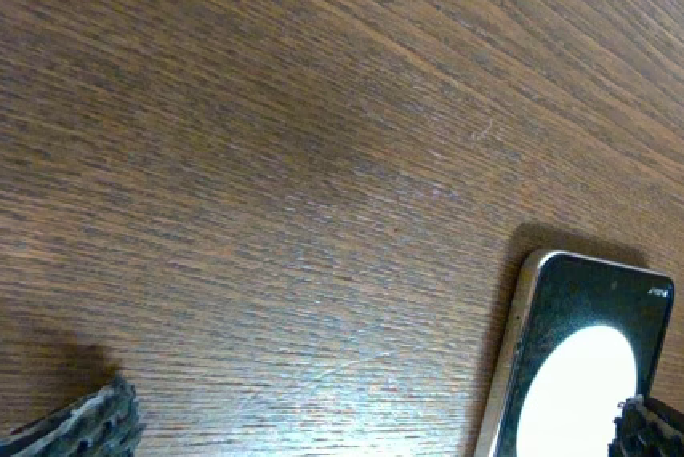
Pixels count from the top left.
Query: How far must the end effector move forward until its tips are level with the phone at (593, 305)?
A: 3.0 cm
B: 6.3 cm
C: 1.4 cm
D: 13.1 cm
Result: B
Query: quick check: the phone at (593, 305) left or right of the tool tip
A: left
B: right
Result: B
